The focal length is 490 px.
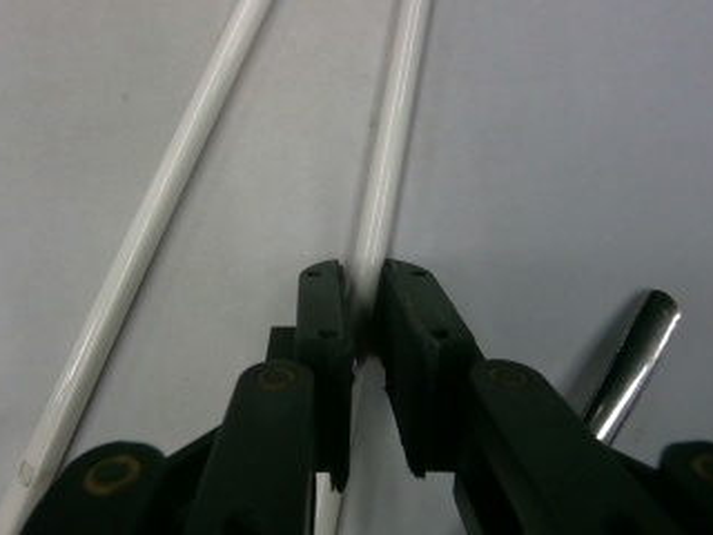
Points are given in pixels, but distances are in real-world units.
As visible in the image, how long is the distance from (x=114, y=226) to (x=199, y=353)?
36mm

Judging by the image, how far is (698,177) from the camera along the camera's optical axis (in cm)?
10.6

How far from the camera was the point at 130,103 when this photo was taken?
0.350 ft

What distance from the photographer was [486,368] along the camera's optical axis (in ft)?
0.22

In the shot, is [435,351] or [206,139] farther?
[206,139]

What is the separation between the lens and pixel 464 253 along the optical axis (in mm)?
109

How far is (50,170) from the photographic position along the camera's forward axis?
0.11 meters

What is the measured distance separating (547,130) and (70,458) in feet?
0.45

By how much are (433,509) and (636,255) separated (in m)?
0.07

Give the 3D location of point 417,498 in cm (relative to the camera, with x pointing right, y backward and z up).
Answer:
(1.4, -11.4, -5.4)

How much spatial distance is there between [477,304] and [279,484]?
2.84 inches

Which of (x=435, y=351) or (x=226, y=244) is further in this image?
(x=226, y=244)

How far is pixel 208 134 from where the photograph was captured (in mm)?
107

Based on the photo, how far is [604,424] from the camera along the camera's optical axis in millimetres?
107

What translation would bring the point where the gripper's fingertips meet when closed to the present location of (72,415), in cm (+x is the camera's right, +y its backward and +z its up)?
(-7.2, 0.0, -2.9)

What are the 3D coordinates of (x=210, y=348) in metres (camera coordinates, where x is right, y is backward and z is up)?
(-0.034, -0.112, -0.019)

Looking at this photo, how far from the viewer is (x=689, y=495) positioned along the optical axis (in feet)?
0.17

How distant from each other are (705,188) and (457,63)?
0.06 m

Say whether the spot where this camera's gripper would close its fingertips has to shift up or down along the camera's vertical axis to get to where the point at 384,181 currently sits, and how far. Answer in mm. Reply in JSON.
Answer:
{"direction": "up", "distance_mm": 26}

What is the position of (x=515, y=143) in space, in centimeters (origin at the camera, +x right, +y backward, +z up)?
(3.4, -10.6, 2.7)

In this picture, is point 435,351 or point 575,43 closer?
point 435,351

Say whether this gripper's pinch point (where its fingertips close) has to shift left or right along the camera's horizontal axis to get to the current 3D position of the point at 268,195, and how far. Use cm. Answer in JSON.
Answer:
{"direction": "left", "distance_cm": 2.1}

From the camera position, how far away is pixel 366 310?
0.10 metres

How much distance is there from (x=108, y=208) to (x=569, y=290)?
10.6 cm

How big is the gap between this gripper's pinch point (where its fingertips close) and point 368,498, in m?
0.05
